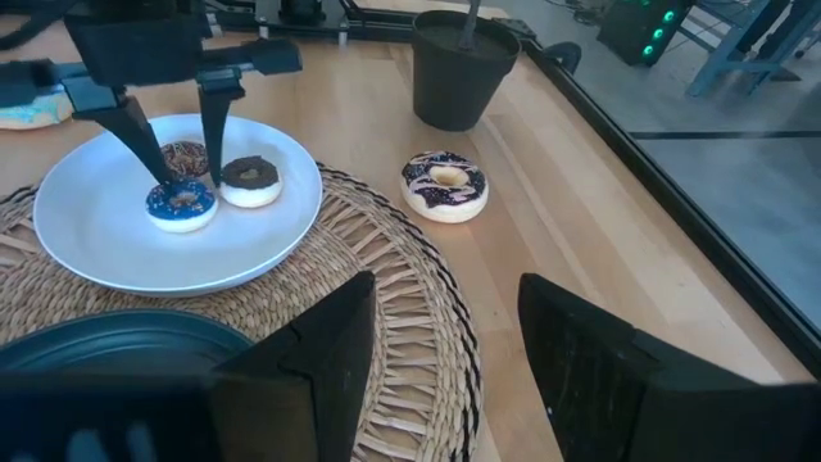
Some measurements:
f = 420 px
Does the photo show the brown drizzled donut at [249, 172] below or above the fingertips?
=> above
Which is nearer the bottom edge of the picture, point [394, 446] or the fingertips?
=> point [394, 446]
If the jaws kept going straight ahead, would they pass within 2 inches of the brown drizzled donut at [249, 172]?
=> no
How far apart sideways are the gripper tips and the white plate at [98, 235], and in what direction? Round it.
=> 9 inches to the left
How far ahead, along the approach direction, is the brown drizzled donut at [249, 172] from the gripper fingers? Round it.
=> 10 inches
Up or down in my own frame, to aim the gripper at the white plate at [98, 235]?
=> down
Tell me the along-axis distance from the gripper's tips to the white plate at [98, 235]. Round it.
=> 7 inches
